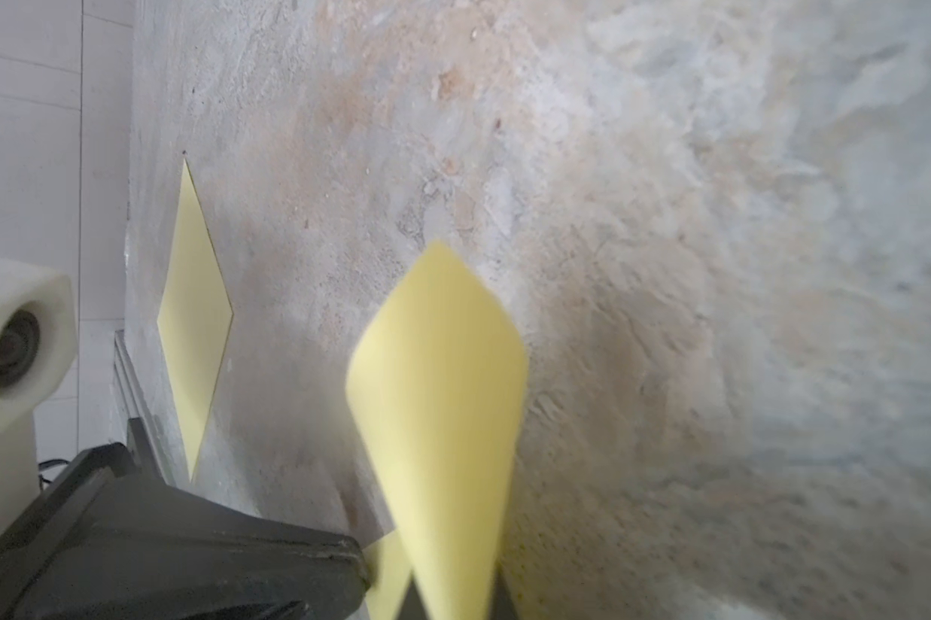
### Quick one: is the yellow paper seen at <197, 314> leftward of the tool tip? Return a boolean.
True

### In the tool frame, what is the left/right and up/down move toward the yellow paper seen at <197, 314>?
16.6 centimetres to the left and 7.5 centimetres down.

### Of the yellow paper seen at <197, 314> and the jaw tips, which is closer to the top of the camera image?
The yellow paper seen at <197, 314>.

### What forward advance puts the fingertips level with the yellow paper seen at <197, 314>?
21.9 centimetres.

